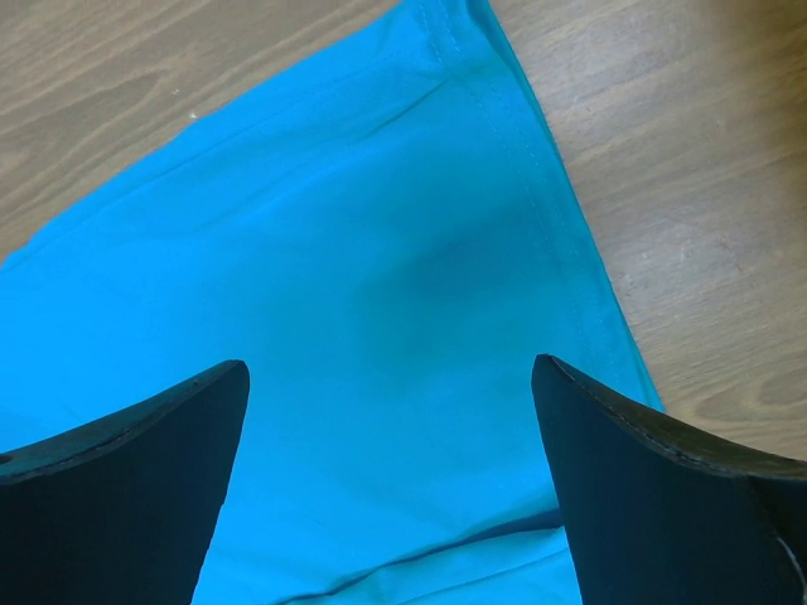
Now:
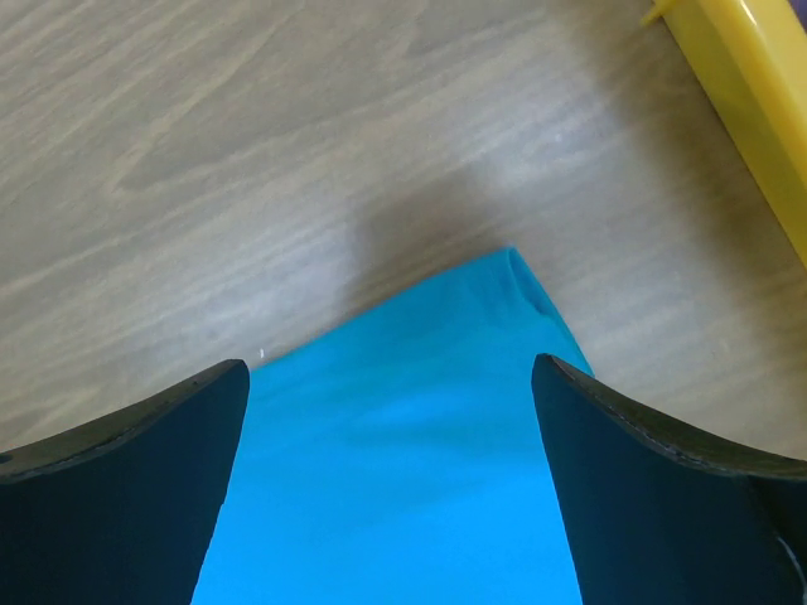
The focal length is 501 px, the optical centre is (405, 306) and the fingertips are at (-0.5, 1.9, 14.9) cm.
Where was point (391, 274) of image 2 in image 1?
[332, 16]
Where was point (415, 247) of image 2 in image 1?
out of view
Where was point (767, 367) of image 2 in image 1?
[768, 155]
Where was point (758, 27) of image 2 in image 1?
out of view
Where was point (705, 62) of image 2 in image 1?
out of view
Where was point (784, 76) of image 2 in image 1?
out of view
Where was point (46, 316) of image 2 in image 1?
out of view
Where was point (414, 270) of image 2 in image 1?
[358, 11]
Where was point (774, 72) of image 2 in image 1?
out of view
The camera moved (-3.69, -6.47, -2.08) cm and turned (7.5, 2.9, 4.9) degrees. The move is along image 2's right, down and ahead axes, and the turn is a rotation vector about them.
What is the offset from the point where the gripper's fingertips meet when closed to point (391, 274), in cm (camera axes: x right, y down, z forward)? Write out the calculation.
Same point in image 1: (332, 16)
Lens distortion: small
With the camera's turn undone = (332, 16) rotated by (-7.5, -2.9, -4.9) degrees = (291, 103)
Disparity in y = 103 - 274 = -171 px
Pixels from centre = 103 - 306 = -203 px
Depth = (focal length * move down - pixels from centre * move ahead) / disparity = (501 * (-6.47) - (-203) * (-2.08)) / (-171) = (-3241.47 - 422.24) / (-171) = -3663.71 / (-171) = 21.4 cm
Right of the camera = (x - centre x) * depth / focal length = (391 - 405) * 21.4 / 501 = -0.6 cm
Down from the camera = (y - centre y) * depth / focal length = (274 - 306) * 21.4 / 501 = -1.4 cm
Offset = (right, down, depth) - fingertips = (-0.6, -1.4, 21.4) - (-0.5, 1.9, 14.9) = (-0.1, -3.3, 6.5) cm
Between the fingers? no
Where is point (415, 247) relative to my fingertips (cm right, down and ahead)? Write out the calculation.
Same point in image 1: out of view, so can't triangulate
Estimated depth: about 20.7 cm
Right of the camera = (x - centre x) * depth / focal length = (415 - 405) * 20.7 / 501 = 0.4 cm
Down from the camera = (y - centre y) * depth / focal length = (247 - 306) * 20.7 / 501 = -2.4 cm
Offset = (right, down, depth) - fingertips = (0.4, -2.4, 20.7) - (-0.5, 1.9, 14.9) = (0.9, -4.3, 5.8) cm
Between the fingers? no
